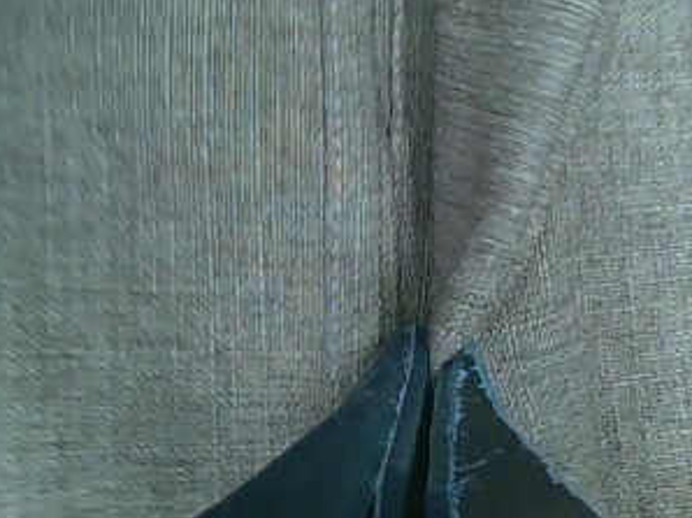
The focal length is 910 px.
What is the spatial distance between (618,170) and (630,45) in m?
0.024

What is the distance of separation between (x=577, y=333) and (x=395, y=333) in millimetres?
37

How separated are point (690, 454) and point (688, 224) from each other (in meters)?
0.043

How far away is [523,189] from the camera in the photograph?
149 millimetres

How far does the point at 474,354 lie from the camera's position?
0.137m

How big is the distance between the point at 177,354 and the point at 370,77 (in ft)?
0.178

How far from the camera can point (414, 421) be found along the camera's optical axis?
0.352 feet

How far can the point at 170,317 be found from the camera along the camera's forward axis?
0.149 m

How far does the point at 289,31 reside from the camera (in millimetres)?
150

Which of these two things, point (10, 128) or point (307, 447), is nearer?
point (307, 447)

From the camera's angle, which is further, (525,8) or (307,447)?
(525,8)

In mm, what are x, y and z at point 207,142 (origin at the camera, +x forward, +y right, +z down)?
(149, -22, -19)

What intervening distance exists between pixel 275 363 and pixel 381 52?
2.13 inches

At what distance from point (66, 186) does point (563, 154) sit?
8.2cm

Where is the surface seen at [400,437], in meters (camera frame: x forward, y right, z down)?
(0.101, 0.006, 0.020)

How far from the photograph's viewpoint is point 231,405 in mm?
150

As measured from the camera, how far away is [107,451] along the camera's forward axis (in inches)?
5.83

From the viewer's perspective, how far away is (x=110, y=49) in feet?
0.484

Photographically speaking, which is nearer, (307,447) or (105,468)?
(307,447)

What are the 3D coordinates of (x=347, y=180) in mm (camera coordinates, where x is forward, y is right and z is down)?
(150, 0, -13)

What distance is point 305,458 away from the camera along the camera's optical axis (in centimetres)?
9.6
